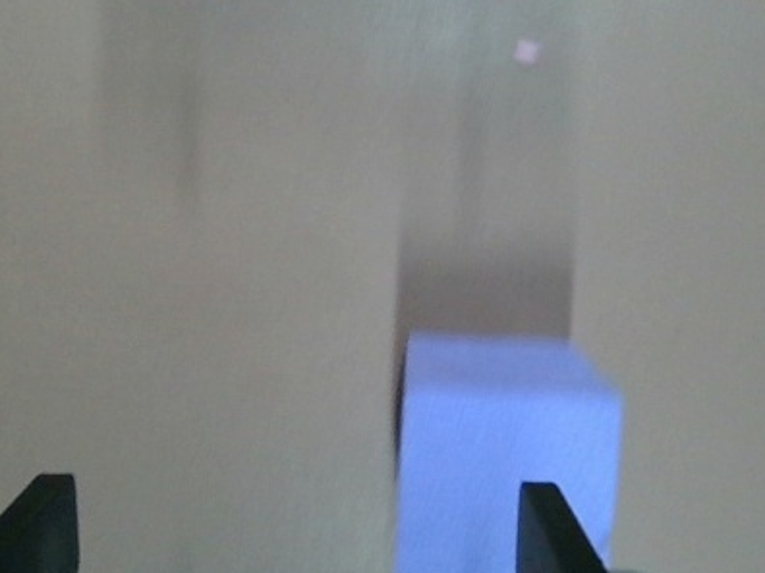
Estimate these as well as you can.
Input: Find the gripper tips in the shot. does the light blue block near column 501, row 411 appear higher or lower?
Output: higher
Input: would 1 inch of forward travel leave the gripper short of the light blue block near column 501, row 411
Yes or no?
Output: yes
